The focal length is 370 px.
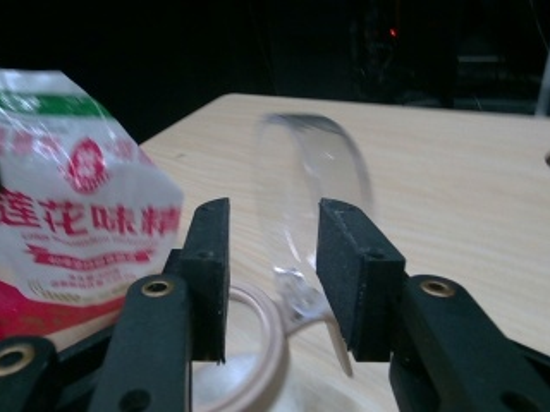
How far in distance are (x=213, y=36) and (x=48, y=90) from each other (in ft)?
4.675

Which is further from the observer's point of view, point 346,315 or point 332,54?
point 332,54

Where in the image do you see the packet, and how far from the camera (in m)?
[50,213], 0.191 m

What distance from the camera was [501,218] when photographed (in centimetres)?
32.9

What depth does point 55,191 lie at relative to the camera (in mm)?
184

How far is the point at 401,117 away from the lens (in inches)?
20.01

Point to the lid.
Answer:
[317,184]

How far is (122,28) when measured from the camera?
1155mm

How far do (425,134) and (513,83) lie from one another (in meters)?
1.780

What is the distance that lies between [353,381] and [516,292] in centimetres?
13.1

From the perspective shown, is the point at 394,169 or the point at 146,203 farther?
the point at 394,169

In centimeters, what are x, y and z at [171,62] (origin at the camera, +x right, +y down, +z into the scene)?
(-38.4, -52.9, 134.4)

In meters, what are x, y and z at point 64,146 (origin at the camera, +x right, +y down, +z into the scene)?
(-0.109, -0.031, 0.185)

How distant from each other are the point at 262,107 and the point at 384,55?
1.546 m

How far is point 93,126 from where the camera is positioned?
0.192 metres

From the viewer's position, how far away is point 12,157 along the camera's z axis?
0.175 metres

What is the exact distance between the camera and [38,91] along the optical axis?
0.607ft

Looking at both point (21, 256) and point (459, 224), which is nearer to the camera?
point (21, 256)

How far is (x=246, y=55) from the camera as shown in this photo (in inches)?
61.73
